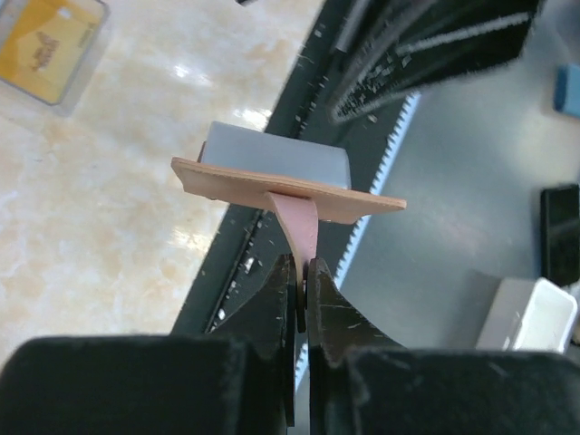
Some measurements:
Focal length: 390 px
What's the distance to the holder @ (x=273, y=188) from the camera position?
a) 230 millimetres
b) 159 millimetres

b

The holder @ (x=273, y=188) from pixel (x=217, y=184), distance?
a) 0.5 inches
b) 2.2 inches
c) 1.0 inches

c

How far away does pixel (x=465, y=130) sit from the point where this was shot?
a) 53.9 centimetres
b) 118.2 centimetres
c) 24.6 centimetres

a

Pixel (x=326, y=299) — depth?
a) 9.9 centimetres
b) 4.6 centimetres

a

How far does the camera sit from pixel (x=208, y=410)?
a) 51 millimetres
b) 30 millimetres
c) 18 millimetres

b

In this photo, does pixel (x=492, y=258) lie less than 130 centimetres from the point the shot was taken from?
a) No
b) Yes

b

